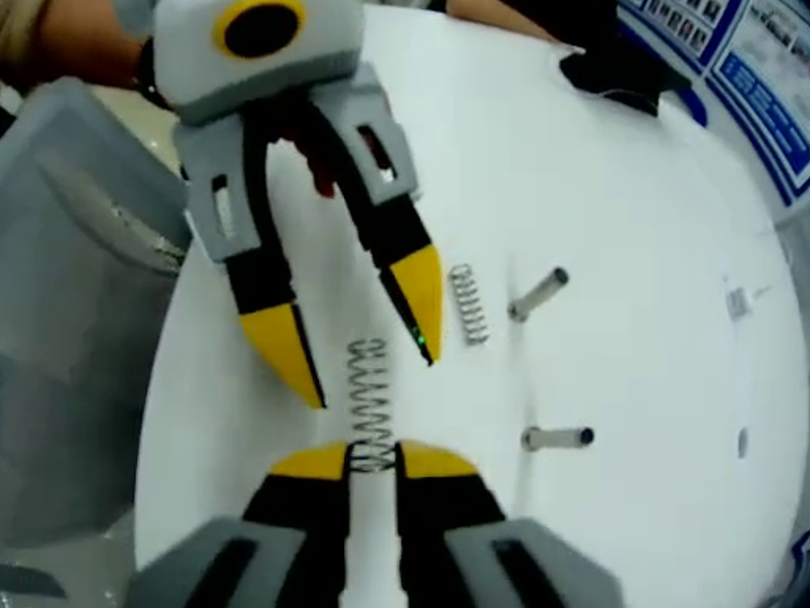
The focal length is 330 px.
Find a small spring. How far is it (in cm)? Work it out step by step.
Pixel: (461, 275)
Edges: (458, 264), (479, 343)
Span in the image = sqrt((479 - 458)**2 + (343 - 264)**2) = 82 px
Real span ~ 5.4 cm
Depth = focal length * real span / span in the image = 330 * 5.4 / 82 = 21.7 cm
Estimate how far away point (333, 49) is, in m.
0.096
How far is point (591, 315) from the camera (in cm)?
21.7
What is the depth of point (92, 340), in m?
0.176
